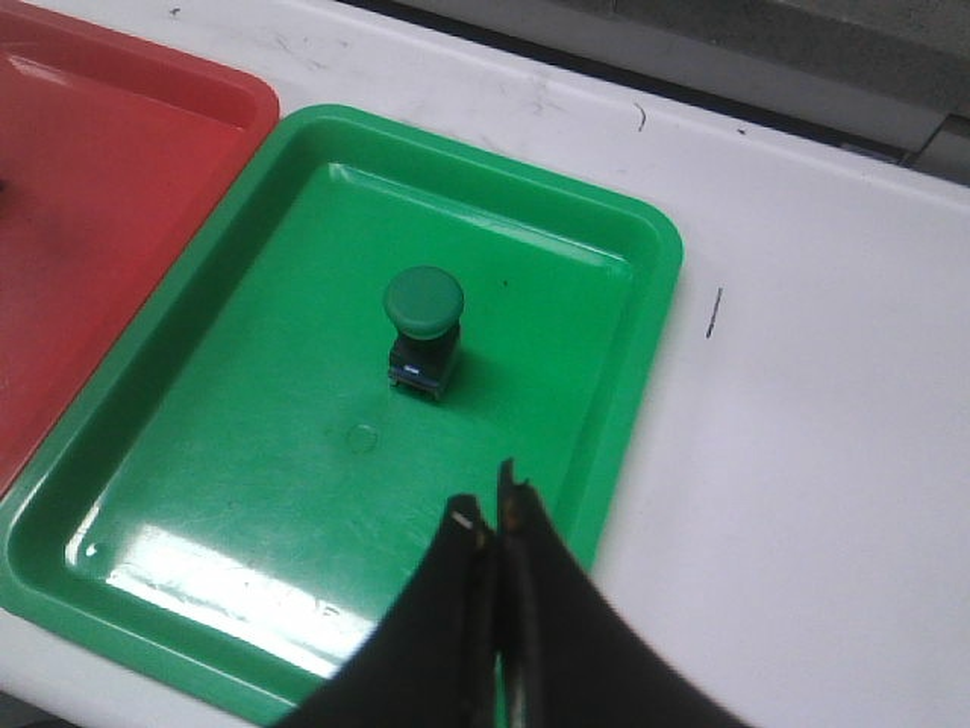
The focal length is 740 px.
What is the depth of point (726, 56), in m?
0.499
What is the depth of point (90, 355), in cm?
37.4
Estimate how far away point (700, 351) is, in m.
0.435
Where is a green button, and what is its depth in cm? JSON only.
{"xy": [422, 296], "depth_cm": 35.0}
